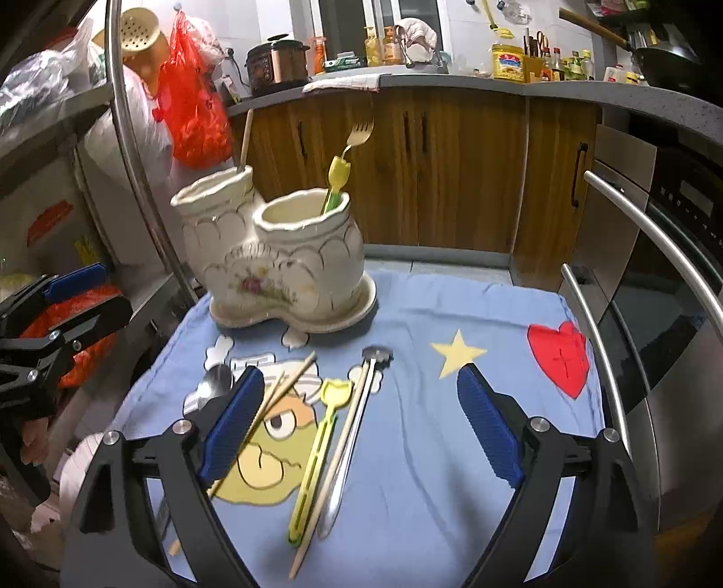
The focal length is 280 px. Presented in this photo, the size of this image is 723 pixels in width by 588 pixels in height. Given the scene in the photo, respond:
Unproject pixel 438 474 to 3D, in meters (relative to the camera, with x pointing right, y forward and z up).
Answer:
(0.055, 0.155, -0.120)

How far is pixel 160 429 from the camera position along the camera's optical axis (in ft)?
0.622

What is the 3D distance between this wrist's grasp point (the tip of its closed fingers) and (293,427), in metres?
0.107

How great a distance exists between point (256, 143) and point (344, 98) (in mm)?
425

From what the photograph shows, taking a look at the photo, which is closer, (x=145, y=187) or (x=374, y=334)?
(x=374, y=334)

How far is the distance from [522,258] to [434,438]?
94.1cm

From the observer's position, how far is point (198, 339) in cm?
27.8

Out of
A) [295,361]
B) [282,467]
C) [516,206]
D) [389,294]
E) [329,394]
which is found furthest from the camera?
[516,206]

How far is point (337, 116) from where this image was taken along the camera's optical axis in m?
0.863

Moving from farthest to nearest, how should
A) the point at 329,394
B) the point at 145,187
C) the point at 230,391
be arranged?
1. the point at 145,187
2. the point at 329,394
3. the point at 230,391

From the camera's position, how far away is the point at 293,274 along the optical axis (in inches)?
8.29

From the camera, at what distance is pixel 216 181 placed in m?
0.243

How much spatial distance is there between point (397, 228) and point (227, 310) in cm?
96.1

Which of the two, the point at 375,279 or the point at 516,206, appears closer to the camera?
the point at 375,279

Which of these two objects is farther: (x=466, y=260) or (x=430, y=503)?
(x=466, y=260)

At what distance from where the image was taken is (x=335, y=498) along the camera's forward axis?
15.0cm

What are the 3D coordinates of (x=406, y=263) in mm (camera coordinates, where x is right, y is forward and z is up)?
(212, 1223, 146)

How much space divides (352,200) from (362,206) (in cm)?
4.8

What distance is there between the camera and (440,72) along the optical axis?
0.943 m

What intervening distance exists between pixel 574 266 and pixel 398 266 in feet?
2.645

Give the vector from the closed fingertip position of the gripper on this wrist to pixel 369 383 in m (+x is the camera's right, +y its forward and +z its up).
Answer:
(0.008, 0.092, -0.035)

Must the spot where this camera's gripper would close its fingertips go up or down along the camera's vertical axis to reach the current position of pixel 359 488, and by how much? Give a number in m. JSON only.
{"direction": "down", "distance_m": 0.092}

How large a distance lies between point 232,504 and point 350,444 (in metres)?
0.103

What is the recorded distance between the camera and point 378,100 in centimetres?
79.2

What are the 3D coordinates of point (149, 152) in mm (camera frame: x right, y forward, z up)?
(-567, 519, 392)

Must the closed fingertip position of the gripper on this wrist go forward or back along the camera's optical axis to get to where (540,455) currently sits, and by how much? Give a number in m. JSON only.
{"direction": "back", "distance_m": 0.075}

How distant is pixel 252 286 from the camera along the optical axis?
239mm
